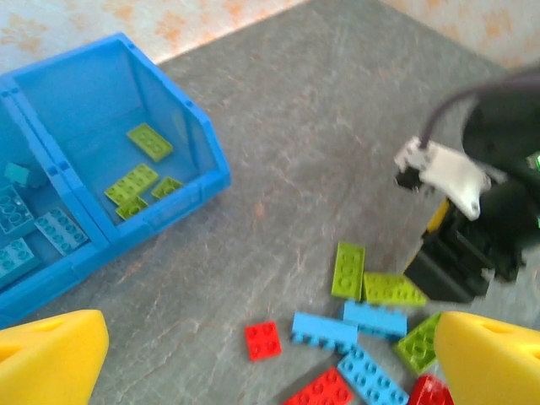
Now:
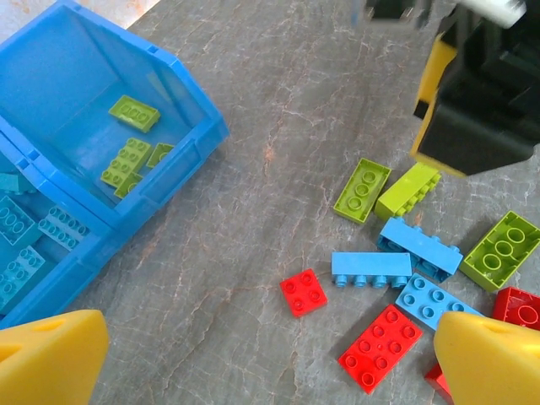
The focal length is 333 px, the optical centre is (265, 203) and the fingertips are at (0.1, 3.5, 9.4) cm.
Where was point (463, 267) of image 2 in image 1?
[396, 349]
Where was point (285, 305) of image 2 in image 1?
[244, 348]
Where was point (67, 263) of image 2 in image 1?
[59, 266]
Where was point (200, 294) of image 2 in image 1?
[170, 321]
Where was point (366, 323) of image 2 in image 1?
[309, 379]
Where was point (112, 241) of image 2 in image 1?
[106, 256]
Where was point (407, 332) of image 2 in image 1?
[342, 393]
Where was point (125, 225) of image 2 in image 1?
[121, 244]
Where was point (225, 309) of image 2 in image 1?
[190, 340]
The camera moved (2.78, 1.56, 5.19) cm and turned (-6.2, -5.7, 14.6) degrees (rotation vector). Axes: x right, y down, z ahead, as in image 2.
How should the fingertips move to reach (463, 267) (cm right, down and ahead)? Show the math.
Match in image 1: (396, 349)
Lens distortion: small
Corrected for the turn = (396, 349) rotated by (6.2, 5.7, -14.6) degrees = (459, 272)
Disparity in y = 272 - 267 = 5 px, too small to triangulate
Depth by eye ≈ 27.7 cm
Right of the camera ≈ 16.6 cm
Down from the camera ≈ 5.4 cm
From the fingertips = (right, down, depth) - fingertips = (16.6, 5.4, 27.7) - (0.1, 3.5, 9.4) = (16.5, 1.9, 18.3) cm
Between the fingers? no
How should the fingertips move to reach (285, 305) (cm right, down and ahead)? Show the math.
Match in image 1: (244, 348)
Lens distortion: small
Corrected for the turn = (244, 348) rotated by (6.2, 5.7, -14.6) degrees = (308, 304)
Disparity in x = 308 - 285 = 23 px
Pixels from centre = 308 - 265 = 43 px
Depth = (focal length * move right - pixels from centre * move ahead) / disparity = (333 * 2.78 - 43 * 5.19) / 23 = (925.74 - 223.17) / 23 = 702.57 / 23 = 30.5 cm
Right of the camera = (x - centre x) * depth / focal length = (285 - 265) * 30.5 / 333 = 1.8 cm
Down from the camera = (y - centre y) * depth / focal length = (305 - 203) * 30.5 / 333 = 9.3 cm
From the fingertips = (right, down, depth) - fingertips = (1.8, 9.3, 30.5) - (0.1, 3.5, 9.4) = (1.7, 5.8, 21.1) cm
Between the fingers? no
